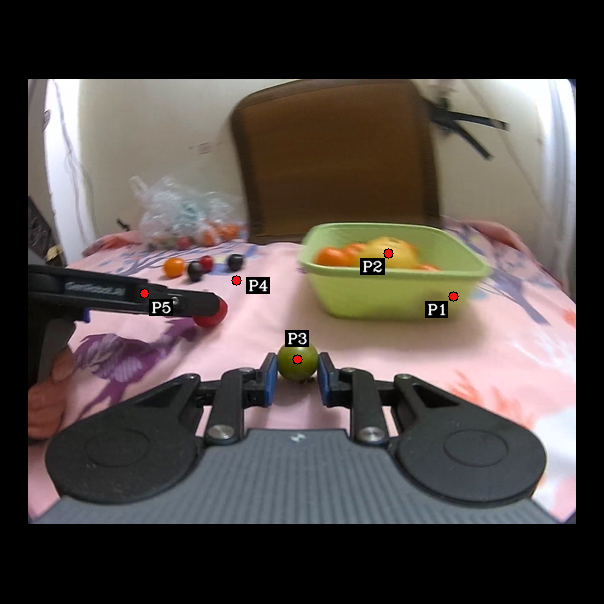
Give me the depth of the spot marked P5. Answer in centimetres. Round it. Looks like 10 cm.
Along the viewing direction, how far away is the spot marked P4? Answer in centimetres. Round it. Estimated at 31 cm.
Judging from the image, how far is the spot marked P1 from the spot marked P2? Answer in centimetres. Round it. Roughly 7 cm in a straight line.
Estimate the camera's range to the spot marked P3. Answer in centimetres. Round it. Approximately 13 cm.
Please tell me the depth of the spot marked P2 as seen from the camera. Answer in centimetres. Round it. 21 cm, roughly.
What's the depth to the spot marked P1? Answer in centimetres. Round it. It's roughly 18 cm from the lens.
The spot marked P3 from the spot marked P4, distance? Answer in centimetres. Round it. Just about 21 cm.
